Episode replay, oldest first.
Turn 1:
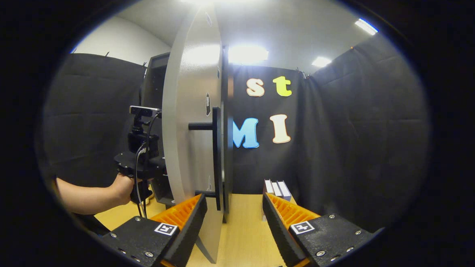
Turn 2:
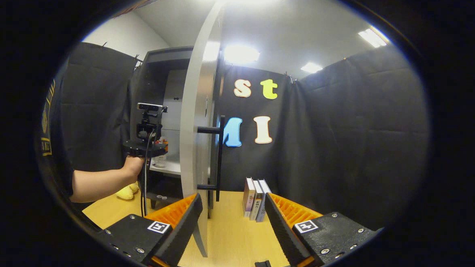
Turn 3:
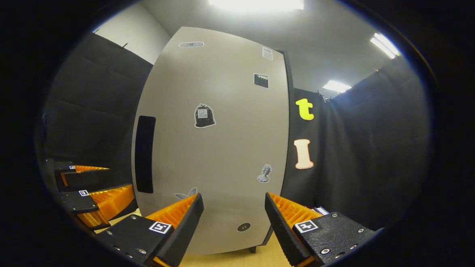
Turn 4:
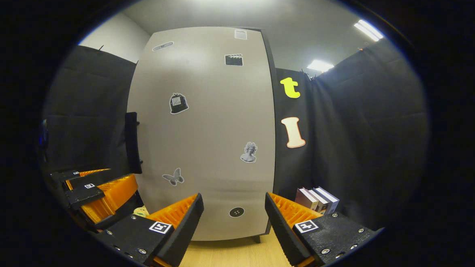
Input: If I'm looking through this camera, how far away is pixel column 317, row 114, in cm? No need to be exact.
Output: 96 centimeters from the camera.
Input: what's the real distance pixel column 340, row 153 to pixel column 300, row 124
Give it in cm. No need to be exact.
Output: approx 52 centimeters
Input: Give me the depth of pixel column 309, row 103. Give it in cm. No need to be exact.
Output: The camera is 107 centimeters from pixel column 309, row 103.
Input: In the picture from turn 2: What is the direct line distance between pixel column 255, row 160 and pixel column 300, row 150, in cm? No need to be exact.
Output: It's about 41 centimeters.
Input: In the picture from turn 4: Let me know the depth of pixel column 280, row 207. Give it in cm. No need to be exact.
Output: 10 centimeters.
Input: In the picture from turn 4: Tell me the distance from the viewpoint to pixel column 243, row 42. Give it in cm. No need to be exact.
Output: The depth is 32 centimeters.
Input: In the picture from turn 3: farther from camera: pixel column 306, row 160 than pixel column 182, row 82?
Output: yes
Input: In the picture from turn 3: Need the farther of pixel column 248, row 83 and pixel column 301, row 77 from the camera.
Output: Pixel column 301, row 77 is further away.
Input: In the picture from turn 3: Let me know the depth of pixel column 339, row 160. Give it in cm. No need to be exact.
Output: I'd estimate 80 centimeters.
